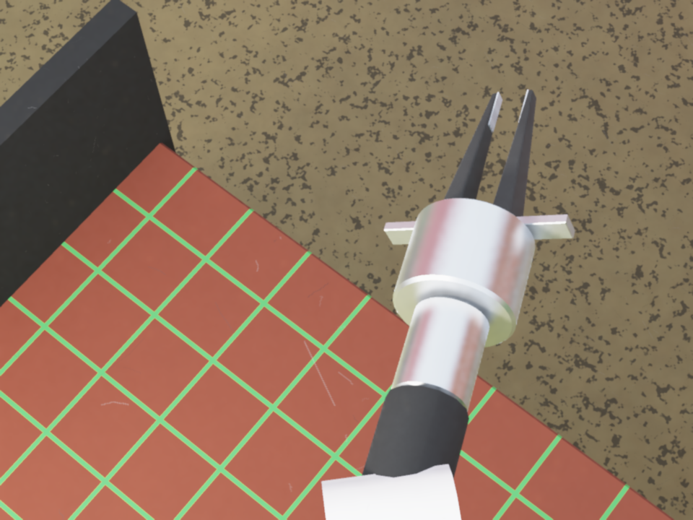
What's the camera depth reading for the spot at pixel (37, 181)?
92.5 cm.

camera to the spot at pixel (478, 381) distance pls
95.9 cm.

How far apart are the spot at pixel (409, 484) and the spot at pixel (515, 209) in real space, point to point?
18.3 cm.

